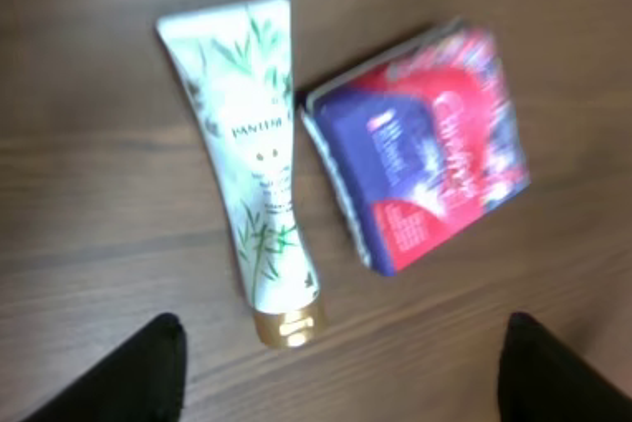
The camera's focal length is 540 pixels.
The gripper's remaining advance to be level with the white Pantene tube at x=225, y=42 is 9 inches.
The forward offset of the blue-and-red Carefree liner pack from the gripper's fingertips along the approach axis is 9 inches.
To center on the blue-and-red Carefree liner pack, the arm must translate right.
